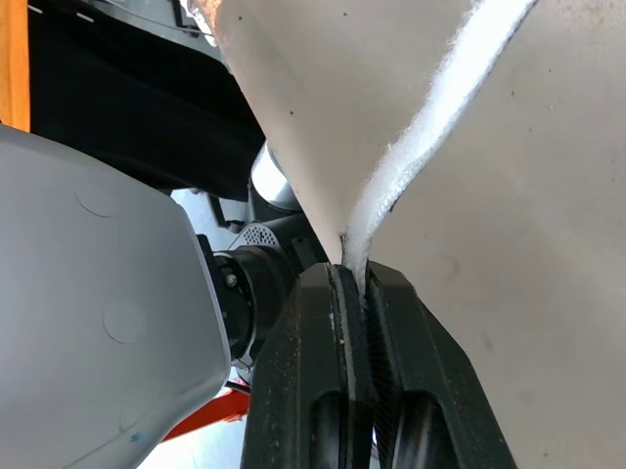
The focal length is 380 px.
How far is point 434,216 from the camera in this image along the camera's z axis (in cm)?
12.0

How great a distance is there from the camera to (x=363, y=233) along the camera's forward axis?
0.296ft

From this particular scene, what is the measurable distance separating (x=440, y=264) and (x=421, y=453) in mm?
67

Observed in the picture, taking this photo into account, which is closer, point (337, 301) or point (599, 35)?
point (337, 301)

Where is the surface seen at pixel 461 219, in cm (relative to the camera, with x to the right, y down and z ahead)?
(4.3, -0.6, 11.4)

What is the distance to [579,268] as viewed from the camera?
0.094 meters

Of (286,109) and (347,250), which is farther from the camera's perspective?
(286,109)

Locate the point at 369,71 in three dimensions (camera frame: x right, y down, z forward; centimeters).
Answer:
(2.0, -6.2, 14.2)

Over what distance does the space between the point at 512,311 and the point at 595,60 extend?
0.220 feet

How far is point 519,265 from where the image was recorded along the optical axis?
0.103m

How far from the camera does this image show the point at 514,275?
104mm

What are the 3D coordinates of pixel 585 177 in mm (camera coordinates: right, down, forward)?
(67, -15, 95)

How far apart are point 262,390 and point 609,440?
0.281 feet

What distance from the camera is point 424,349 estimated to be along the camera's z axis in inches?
2.52

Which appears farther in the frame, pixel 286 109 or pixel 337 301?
pixel 286 109

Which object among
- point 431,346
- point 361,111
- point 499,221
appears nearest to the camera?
point 431,346

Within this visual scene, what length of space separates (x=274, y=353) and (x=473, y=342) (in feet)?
0.233

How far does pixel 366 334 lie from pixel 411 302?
10 millimetres

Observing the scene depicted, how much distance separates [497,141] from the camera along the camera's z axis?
0.108 m

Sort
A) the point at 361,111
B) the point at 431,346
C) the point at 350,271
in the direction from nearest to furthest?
the point at 431,346 < the point at 350,271 < the point at 361,111

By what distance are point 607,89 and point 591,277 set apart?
1.82 inches

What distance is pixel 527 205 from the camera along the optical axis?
0.337 ft

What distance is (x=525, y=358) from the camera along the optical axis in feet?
0.332
